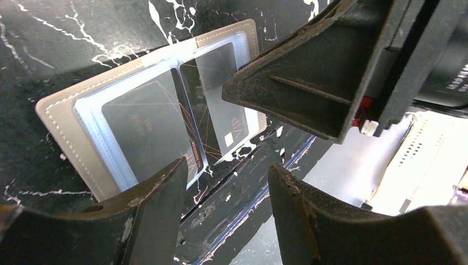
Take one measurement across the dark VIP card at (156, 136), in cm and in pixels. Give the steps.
Actual size ≈ 5.0 cm
Edge pixels: (124, 153), (190, 119)
Size in pixels = √((190 − 124)² + (153 − 119)²) = 74 px
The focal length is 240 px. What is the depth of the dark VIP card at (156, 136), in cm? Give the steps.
Distance from the camera = focal length × actual size ÷ size in pixels = 240 × 5.0 ÷ 74 = 16.2 cm
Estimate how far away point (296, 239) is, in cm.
8.7
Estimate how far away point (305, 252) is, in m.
0.08
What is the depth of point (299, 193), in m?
0.09
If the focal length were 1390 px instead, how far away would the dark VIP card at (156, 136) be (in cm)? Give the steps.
Distance from the camera = focal length × actual size ÷ size in pixels = 1390 × 5.0 ÷ 74 = 93.9 cm
